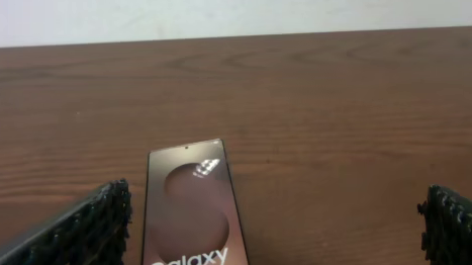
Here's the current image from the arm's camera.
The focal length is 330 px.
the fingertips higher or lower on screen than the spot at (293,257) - higher
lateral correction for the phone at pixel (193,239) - left
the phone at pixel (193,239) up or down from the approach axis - down
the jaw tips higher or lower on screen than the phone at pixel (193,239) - higher
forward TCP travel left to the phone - 0.109 meters
